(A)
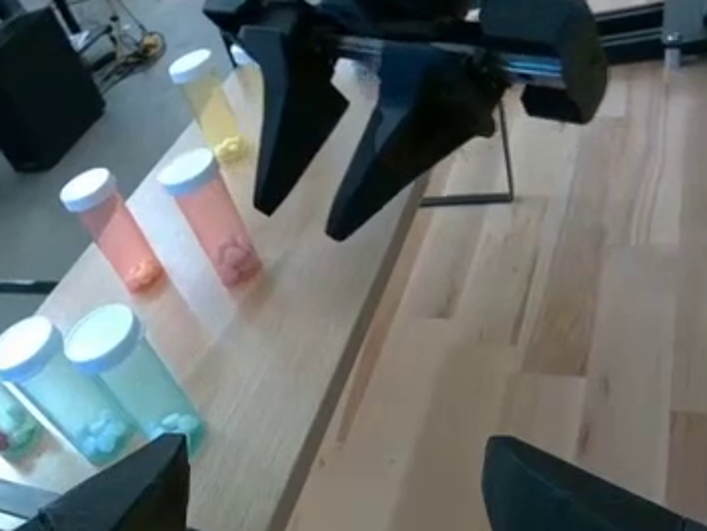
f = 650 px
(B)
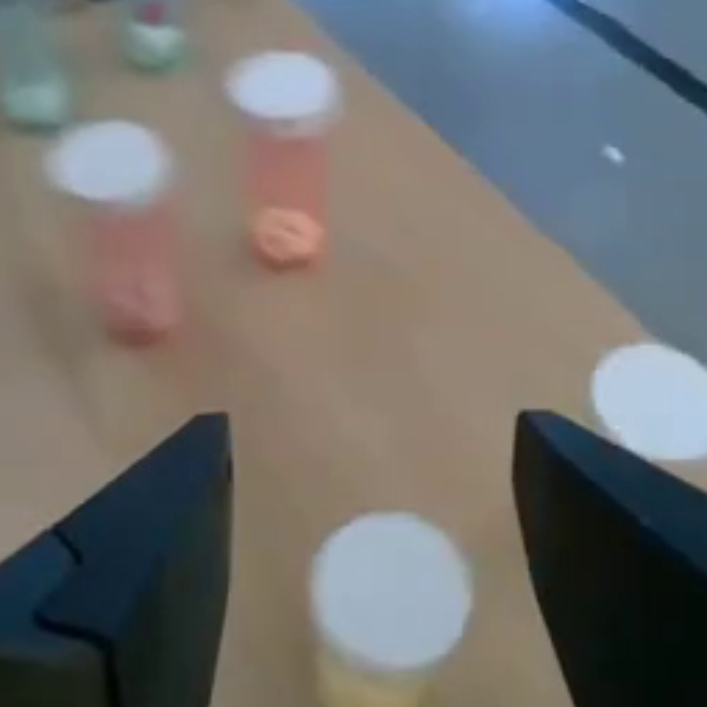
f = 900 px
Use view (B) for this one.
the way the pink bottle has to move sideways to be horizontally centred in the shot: right.
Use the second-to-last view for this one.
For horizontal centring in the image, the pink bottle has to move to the right.
